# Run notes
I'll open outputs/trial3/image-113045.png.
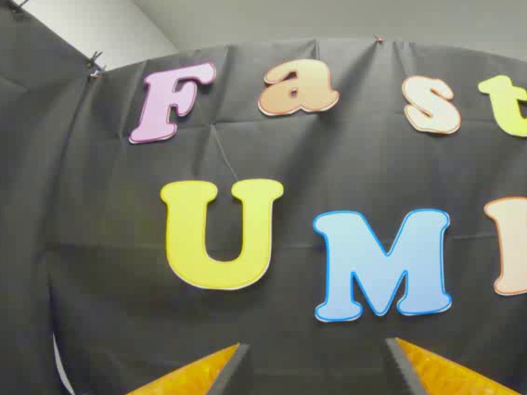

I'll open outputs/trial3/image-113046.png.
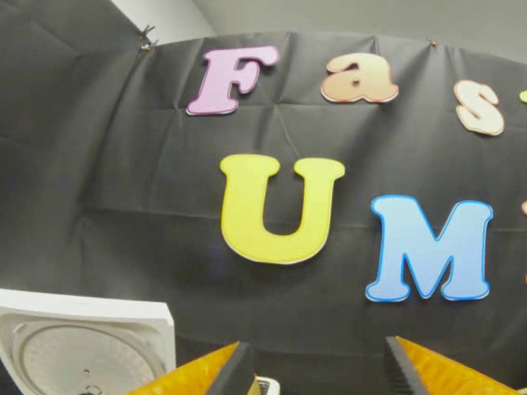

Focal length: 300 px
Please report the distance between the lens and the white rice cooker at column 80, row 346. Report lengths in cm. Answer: Around 27.5cm
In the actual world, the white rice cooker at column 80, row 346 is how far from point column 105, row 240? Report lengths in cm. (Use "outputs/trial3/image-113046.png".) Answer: Around 69.9cm
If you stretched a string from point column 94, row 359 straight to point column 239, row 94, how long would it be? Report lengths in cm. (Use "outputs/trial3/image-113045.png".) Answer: Around 113.7cm
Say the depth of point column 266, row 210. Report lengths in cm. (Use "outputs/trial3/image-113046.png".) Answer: Around 84.8cm
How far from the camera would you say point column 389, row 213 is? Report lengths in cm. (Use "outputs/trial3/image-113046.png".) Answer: Around 75.7cm
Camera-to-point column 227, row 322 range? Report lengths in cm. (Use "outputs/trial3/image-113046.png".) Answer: Around 77.9cm
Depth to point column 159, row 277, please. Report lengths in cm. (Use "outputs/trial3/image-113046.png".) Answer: Around 84.3cm
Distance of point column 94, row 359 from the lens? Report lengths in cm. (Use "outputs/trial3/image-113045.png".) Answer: Around 75.6cm
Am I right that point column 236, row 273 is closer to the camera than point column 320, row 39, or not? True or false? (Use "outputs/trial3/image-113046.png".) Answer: True
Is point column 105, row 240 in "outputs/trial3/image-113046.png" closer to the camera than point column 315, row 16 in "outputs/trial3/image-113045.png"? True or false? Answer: True
